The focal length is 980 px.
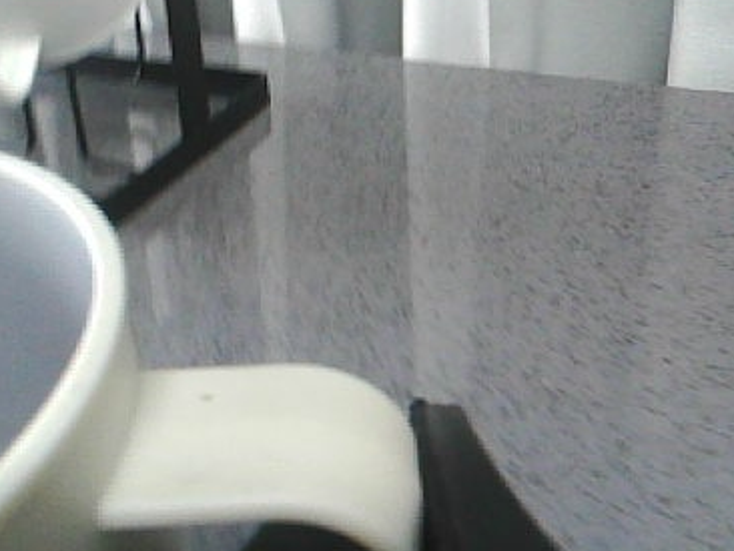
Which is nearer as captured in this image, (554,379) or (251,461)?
(251,461)

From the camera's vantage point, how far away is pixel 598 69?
497 millimetres

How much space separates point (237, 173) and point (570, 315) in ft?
0.527

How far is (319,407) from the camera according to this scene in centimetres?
8.7

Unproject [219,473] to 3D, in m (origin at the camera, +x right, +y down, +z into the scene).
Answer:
(-0.012, 0.016, 0.079)

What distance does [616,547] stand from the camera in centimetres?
22.7

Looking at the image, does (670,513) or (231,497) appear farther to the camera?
(670,513)

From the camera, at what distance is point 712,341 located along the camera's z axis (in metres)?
0.291

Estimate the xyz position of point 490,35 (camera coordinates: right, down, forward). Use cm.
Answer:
(6.2, -12.0, 48.8)

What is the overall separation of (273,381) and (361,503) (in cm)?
1.5

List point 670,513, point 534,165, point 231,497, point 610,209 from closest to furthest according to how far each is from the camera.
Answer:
point 231,497 < point 670,513 < point 610,209 < point 534,165

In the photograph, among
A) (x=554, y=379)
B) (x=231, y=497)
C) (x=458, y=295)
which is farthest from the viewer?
(x=458, y=295)

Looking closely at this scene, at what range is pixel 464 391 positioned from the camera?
0.278m

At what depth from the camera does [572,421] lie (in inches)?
10.42

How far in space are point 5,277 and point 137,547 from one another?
0.124 ft

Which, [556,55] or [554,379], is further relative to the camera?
[556,55]

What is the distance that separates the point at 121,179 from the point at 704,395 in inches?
9.09

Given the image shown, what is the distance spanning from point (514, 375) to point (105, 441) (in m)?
0.215

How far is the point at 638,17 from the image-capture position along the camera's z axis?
478 millimetres

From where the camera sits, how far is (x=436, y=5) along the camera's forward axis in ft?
1.625

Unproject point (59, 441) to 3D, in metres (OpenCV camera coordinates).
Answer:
(-0.022, 0.012, 0.071)

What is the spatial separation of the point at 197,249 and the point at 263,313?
50 mm

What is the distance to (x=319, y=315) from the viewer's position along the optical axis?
314 millimetres
